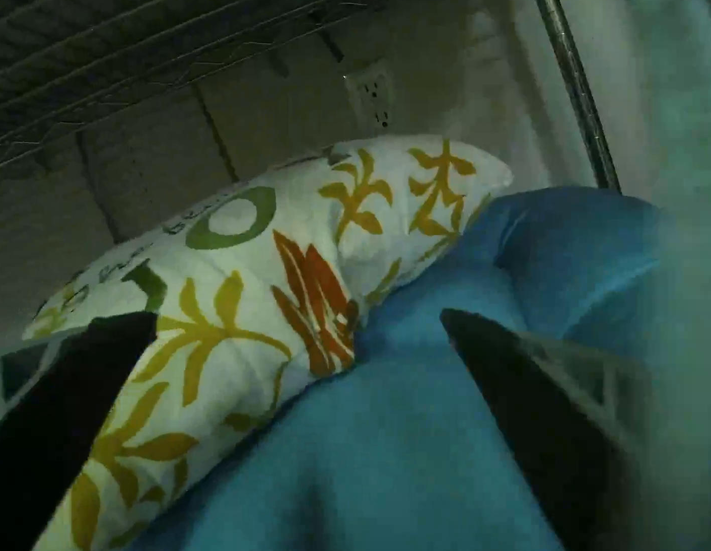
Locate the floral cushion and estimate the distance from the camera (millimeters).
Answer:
(219,331), 206 millimeters

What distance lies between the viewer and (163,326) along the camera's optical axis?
20.2 cm

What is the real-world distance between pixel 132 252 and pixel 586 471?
0.262 m

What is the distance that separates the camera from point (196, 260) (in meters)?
0.227

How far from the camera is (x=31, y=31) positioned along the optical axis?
10.24 inches

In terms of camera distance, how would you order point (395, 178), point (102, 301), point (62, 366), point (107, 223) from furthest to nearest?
point (107, 223), point (395, 178), point (102, 301), point (62, 366)

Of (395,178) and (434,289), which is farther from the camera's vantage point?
(434,289)

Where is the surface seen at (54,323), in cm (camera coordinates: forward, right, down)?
(24.9, -16.1, 3.0)

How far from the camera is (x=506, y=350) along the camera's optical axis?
10.0 centimetres

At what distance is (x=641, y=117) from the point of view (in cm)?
67.9

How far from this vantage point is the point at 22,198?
652 mm

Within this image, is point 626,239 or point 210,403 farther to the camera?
point 626,239

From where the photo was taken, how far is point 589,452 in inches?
3.11

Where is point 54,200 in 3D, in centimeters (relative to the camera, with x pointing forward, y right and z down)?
(65.8, -44.0, -10.1)

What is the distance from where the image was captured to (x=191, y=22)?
0.371 metres

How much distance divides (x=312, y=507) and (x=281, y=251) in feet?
0.360

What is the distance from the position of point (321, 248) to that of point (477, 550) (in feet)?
0.450

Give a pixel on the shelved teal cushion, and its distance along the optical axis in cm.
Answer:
(358,507), 19.1 cm

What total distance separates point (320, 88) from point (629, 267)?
468mm
